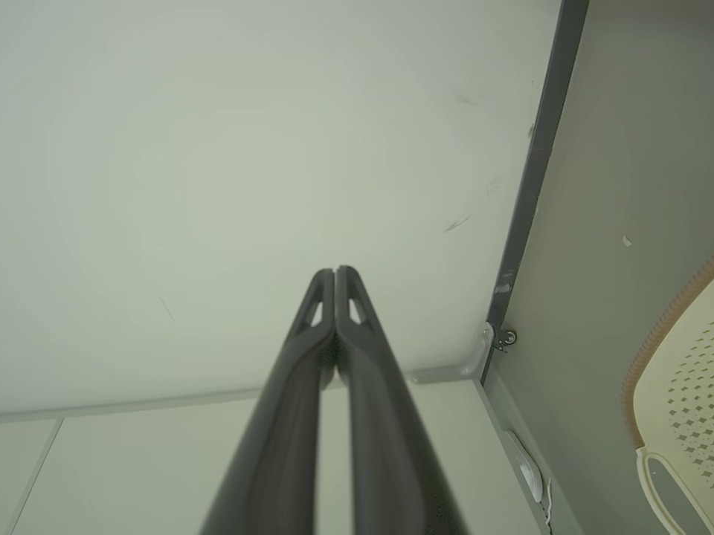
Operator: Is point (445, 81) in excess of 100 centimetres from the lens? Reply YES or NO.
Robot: NO
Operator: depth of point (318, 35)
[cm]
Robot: 53.8 centimetres.
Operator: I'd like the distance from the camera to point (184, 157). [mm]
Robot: I'd say 606 millimetres.
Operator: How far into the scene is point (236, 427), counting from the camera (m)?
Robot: I'd say 0.913 metres.
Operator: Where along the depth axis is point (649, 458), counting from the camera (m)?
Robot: Depth: 0.413 metres.
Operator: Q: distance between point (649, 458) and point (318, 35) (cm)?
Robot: Roughly 67.2 centimetres.
